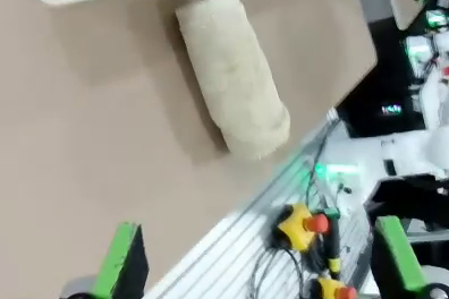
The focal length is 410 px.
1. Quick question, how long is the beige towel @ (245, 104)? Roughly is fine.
20cm
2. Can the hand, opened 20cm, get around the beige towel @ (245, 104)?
yes
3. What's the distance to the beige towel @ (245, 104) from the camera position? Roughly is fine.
49cm
